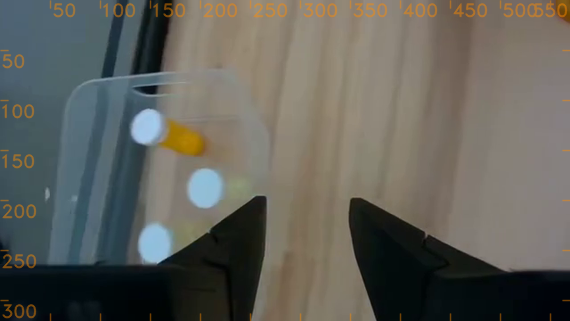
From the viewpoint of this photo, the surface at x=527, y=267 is 19.0 centimeters away.
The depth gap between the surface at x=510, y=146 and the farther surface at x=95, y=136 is 3.3 centimeters.
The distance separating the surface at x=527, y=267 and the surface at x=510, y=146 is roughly 8.1 centimeters.
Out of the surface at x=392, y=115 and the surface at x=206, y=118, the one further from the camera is the surface at x=206, y=118.
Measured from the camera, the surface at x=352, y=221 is 10.4 centimeters away.
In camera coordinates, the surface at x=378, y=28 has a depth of 23.0 centimeters.
